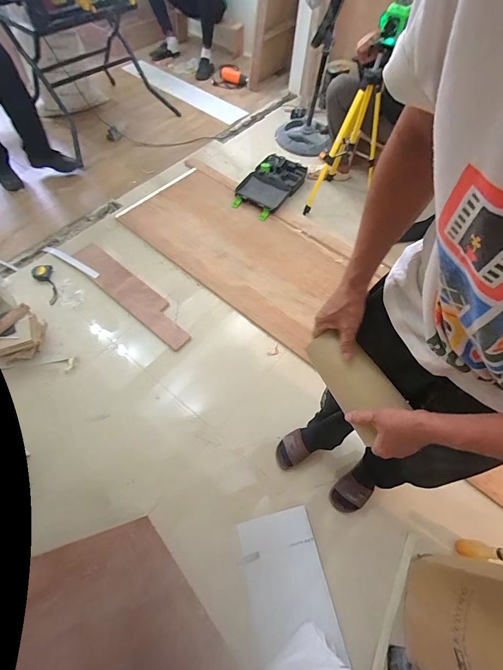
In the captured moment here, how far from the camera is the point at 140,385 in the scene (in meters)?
1.195

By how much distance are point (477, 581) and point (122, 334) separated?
132.9 cm

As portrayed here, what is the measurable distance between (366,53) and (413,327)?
52.19 inches

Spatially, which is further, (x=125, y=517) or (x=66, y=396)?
(x=66, y=396)

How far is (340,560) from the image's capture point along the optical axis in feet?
3.263

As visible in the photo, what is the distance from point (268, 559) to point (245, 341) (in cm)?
77.5

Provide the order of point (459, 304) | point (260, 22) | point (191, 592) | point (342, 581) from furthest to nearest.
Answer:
point (260, 22), point (342, 581), point (191, 592), point (459, 304)

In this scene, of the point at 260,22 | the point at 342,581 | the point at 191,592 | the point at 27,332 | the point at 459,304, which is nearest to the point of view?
the point at 459,304

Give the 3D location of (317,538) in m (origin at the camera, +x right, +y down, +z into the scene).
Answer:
(0.218, 0.675, 1.010)

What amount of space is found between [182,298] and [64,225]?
0.774m

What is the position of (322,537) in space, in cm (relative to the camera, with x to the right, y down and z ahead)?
(23.8, 67.6, 101.8)

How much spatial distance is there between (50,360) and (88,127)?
1.588m

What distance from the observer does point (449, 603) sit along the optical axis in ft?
2.457

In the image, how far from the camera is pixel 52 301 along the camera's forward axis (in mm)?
1329

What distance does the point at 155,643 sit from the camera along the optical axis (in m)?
0.621

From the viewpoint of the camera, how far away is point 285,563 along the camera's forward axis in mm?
948

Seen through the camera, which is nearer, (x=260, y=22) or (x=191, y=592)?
(x=191, y=592)

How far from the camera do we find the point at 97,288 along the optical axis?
138.8 centimetres

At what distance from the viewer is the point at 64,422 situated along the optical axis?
110.1 centimetres

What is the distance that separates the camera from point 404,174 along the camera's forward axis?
0.380 m

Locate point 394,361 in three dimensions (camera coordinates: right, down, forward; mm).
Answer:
(244, 45, 519)

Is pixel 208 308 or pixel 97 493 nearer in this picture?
pixel 97 493

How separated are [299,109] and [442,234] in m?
2.389
